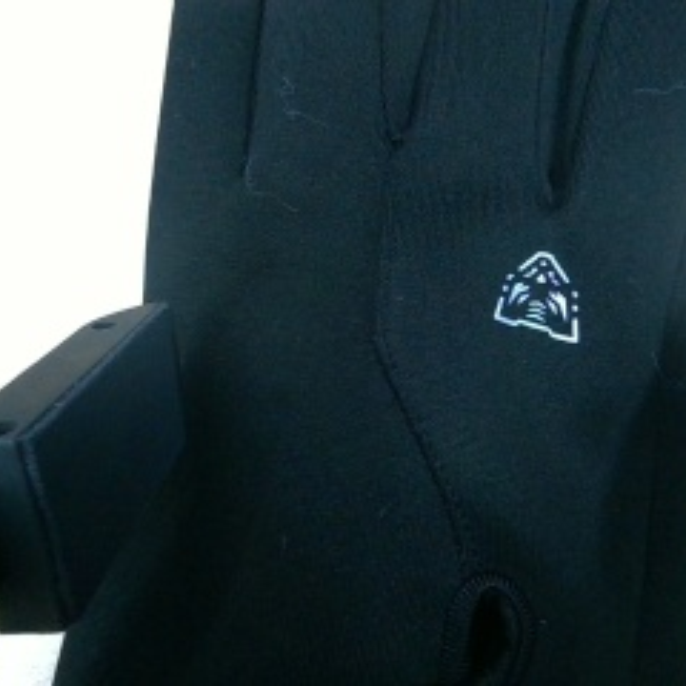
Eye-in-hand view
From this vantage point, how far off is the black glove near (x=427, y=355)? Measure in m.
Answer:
0.103 m
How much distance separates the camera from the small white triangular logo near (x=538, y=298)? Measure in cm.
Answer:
10.5 cm
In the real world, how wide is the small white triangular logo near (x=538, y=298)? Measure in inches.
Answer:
0.5 in
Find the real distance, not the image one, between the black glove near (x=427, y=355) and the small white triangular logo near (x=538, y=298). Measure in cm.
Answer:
2.1 cm
